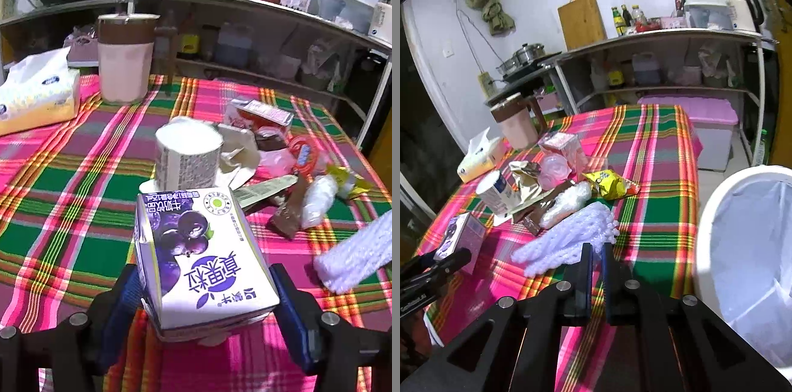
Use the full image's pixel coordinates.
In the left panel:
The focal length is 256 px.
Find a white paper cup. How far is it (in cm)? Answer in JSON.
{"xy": [188, 156], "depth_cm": 17.0}
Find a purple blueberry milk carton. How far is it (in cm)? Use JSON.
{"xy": [204, 256], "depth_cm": 10.4}
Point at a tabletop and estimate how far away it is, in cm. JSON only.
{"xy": [0, 177], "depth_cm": 20.4}
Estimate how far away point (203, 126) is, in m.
0.198
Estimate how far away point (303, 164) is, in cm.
25.4
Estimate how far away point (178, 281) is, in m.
0.095
